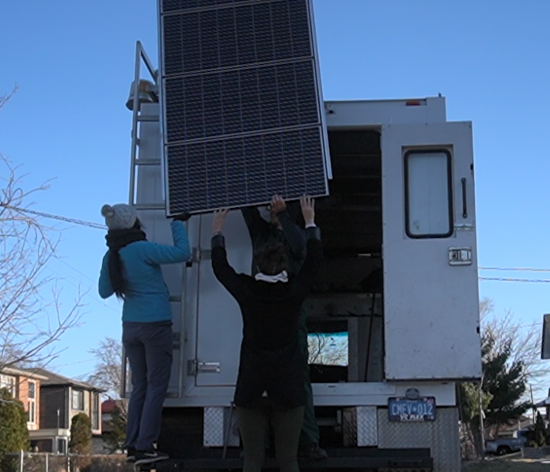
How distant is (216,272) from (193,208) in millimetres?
756

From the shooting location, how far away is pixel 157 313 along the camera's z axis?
734cm

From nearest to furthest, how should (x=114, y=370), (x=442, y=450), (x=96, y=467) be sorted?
(x=442, y=450) < (x=96, y=467) < (x=114, y=370)

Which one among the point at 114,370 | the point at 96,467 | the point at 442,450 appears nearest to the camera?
the point at 442,450

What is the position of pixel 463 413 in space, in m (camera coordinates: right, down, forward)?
(5.03, 4.76, 27.46)

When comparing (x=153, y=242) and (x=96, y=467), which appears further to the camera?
(x=96, y=467)

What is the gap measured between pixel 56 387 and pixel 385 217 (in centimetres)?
6410

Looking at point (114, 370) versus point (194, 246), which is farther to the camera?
point (114, 370)

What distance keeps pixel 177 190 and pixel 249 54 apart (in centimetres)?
120

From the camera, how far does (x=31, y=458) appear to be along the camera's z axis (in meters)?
30.0

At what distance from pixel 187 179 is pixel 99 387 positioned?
228 feet

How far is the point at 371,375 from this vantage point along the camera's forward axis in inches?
448

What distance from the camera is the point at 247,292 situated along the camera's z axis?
6540 millimetres

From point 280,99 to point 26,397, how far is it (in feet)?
189

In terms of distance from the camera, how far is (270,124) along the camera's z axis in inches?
294

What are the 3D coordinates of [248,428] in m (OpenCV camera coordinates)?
(-0.17, 1.22, 6.53)

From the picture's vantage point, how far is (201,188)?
7386mm

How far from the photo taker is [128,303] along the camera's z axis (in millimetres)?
7416

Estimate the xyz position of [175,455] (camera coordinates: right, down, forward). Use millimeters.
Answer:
(-719, 1581, 7433)

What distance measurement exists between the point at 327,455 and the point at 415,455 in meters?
0.61

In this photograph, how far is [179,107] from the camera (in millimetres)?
7649

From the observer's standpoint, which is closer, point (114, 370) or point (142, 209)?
point (142, 209)

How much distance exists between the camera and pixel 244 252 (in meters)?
7.77
